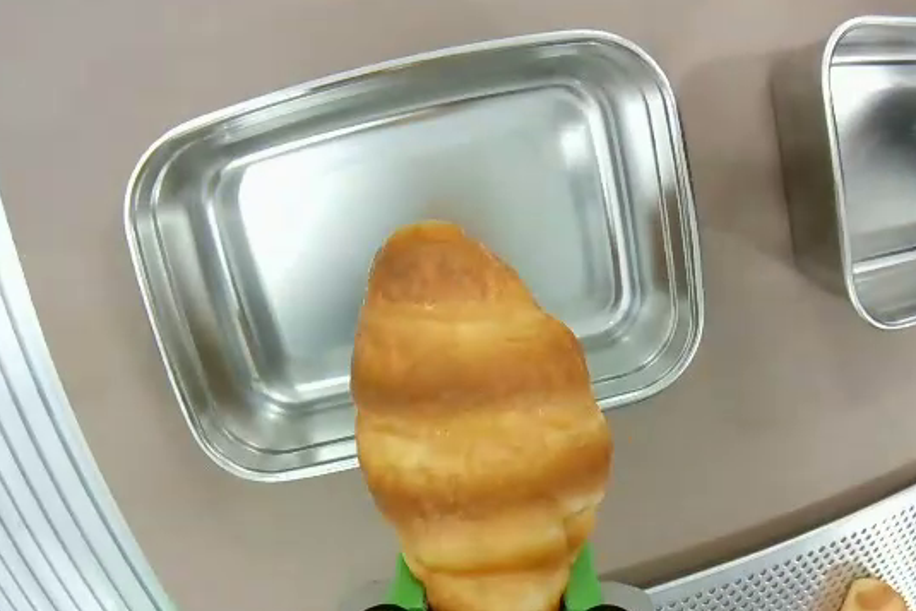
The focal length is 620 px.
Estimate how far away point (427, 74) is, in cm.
18.5
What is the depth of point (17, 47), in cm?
19.0
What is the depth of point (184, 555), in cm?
28.2
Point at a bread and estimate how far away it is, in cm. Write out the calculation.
Position in the image: (476, 447)
Edges: (379, 506), (610, 440)
Span in the image = sqrt((610 - 379)^2 + (506 - 440)^2) = 240 px
Actual span ≈ 4.4 cm
Depth = focal length * actual span / span in the image = 620 * 4.4 / 240 = 11.4 cm
